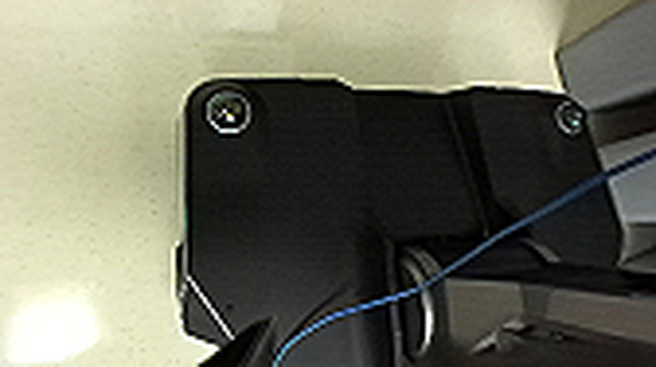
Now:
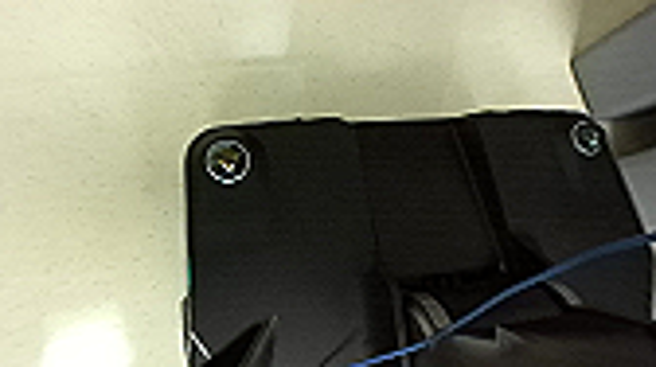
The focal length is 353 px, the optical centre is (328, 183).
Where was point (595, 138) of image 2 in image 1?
[577, 119]
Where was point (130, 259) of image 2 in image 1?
[116, 217]
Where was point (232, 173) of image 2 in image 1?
[231, 125]
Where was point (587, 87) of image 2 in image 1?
[569, 79]
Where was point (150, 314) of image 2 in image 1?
[134, 272]
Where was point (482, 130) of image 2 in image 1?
[474, 105]
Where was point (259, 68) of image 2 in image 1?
[255, 33]
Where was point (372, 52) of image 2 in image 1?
[368, 28]
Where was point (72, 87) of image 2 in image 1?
[58, 37]
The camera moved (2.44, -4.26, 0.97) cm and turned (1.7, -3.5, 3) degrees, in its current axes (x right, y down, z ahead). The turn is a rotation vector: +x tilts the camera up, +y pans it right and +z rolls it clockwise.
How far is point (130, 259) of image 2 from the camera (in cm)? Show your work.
In image 1: (116, 217)
Lens distortion: small
Without the rotation = (116, 217) rotated by (-1.7, 3.5, -3) degrees = (146, 236)
Shift in y = 236 − 259 = -23 px
Pixels from centre = 236 − 183 = 53 px
Depth = (focal length × move down − pixels from centre × move ahead) / shift = (353 × (-4.26) − 53 × 0.97) / (-23) = (-1503.78 − 51.41) / (-23) = -1555.19 / (-23) = 67.6 cm
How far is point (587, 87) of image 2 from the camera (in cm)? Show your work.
In image 1: (569, 79)
Lens distortion: small
Without the rotation = (569, 79) rotated by (-1.7, 3.5, -3) degrees = (594, 72)
Shift in y = 72 − 87 = -15 px
Pixels from centre = 72 − 183 = -111 px
Depth = (focal length × move down − pixels from centre × move ahead) / shift = (353 × (-4.26) − (-111) × 0.97) / (-15) = (-1503.78 − (-107.67)) / (-15) = -1396.11 / (-15) = 93.1 cm
